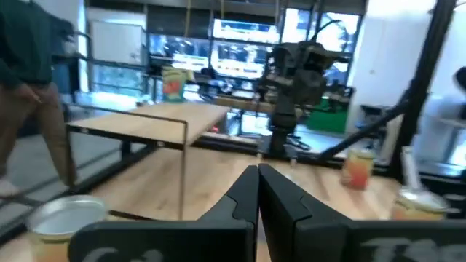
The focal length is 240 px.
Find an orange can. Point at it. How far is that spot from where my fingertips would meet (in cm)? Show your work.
Where the fingertips would meet: at (257, 174), depth ≈ 11.0 cm
Orange can: at (358, 166), depth ≈ 59.5 cm
Forward = object depth - fingertip depth = 59.5 - 11.0 = 48.5 cm
Right of the fingertips ≈ 30.2 cm
Down from the fingertips ≈ 6.4 cm
Distance = sqrt(forward^2 + right^2 + down^2) = sqrt(48.5^2 + 30.2^2 + 6.4^2) = 57.5 cm
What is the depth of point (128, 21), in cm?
427.2
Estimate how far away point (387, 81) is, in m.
4.261
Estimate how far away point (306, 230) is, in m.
0.054
